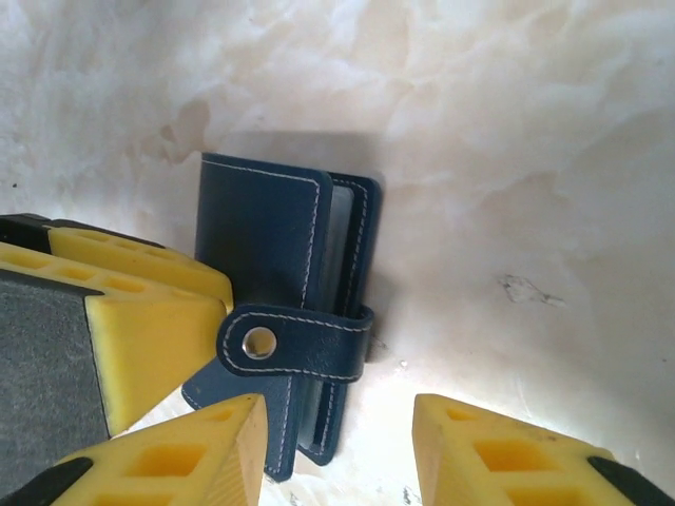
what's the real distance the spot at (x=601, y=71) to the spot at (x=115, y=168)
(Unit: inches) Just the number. 9.3
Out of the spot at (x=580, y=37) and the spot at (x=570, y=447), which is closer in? spot at (x=570, y=447)
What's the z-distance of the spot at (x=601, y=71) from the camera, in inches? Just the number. 3.8
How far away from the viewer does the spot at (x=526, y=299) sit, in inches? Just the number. 4.3
